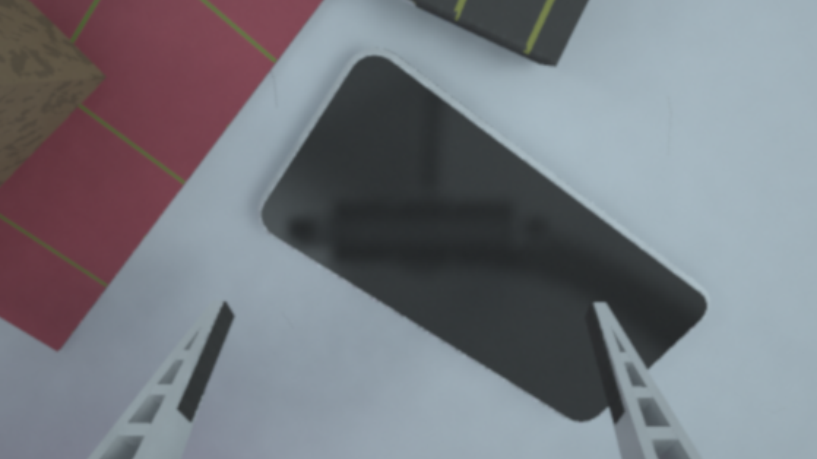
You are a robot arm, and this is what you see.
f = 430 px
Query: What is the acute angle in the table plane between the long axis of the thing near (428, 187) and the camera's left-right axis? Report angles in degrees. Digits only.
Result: 35
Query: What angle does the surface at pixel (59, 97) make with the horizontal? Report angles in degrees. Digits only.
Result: 90
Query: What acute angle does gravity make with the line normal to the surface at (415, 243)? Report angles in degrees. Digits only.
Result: 0
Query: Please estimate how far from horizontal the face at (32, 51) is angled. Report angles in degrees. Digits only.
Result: 90
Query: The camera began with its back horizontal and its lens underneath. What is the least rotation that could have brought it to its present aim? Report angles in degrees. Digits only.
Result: 23
